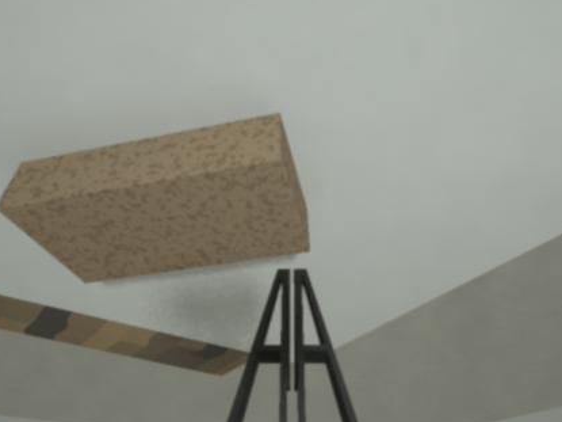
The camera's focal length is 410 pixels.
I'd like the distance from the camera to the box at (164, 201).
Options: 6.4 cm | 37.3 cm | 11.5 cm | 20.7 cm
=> 20.7 cm
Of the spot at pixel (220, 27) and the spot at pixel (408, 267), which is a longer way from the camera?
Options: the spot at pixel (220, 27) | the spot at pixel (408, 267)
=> the spot at pixel (408, 267)
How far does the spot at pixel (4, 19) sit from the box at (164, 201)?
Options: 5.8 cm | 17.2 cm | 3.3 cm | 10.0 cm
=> 10.0 cm
